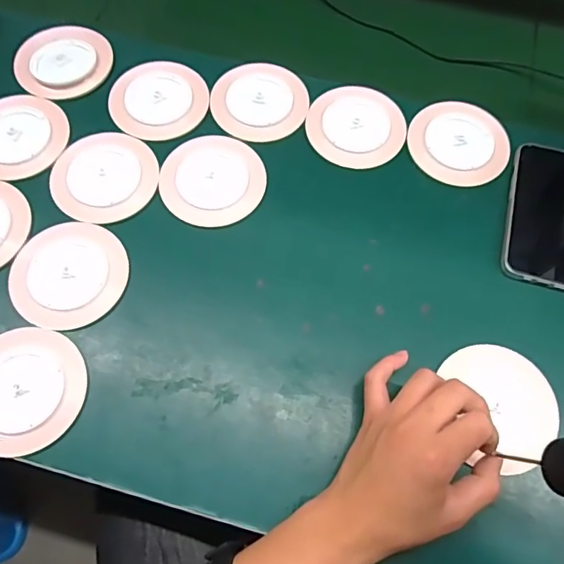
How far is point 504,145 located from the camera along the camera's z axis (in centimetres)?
49.7

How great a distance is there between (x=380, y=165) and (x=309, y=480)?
304 mm

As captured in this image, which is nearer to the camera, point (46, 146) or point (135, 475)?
point (135, 475)

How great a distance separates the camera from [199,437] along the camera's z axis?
0.39 meters

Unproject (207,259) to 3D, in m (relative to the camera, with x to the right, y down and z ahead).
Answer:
(-0.069, -0.021, 0.452)

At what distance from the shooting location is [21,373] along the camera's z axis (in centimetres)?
40.2

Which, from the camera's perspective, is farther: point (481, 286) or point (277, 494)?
point (481, 286)

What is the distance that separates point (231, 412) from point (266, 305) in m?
0.10

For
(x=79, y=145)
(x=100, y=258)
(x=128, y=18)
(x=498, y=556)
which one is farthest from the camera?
(x=128, y=18)

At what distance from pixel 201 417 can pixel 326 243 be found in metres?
0.19

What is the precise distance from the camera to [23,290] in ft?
1.41

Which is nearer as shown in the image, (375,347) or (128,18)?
(375,347)

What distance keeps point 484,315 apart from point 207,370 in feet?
0.81

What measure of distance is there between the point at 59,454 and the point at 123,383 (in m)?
0.07

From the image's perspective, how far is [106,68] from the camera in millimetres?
533

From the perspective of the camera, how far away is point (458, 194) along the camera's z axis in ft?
1.58

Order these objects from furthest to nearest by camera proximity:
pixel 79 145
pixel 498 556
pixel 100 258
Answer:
pixel 79 145, pixel 100 258, pixel 498 556

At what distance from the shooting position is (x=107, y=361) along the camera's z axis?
414 mm

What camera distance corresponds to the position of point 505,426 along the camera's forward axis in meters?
0.39

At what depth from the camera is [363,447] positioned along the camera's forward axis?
354 mm

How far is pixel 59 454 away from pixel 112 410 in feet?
0.17

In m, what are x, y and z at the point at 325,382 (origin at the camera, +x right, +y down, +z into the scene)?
(0.037, 0.084, 0.412)

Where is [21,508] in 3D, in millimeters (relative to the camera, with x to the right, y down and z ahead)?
(-541, 471, 1022)
